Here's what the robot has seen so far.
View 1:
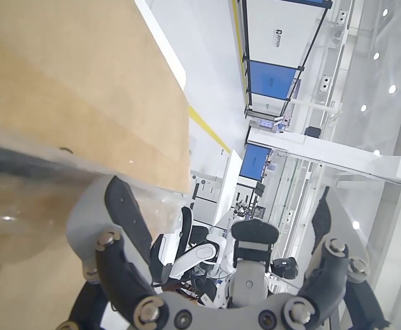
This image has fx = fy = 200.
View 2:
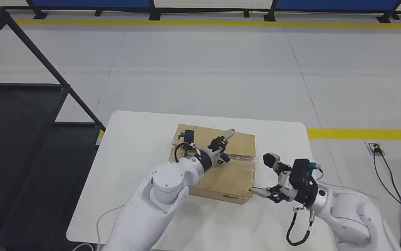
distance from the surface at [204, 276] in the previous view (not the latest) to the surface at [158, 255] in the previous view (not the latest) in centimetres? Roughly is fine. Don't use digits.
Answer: Seventy-one centimetres.
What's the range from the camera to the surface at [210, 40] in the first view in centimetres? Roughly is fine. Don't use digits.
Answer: Two hundred twenty-five centimetres.
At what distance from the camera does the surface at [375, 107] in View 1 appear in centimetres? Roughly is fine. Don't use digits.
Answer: Six hundred eighty-six centimetres.
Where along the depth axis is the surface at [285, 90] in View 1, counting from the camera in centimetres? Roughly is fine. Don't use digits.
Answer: Four hundred forty-four centimetres.
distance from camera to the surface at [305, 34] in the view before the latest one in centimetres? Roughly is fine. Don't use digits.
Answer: Two hundred seventy-two centimetres.
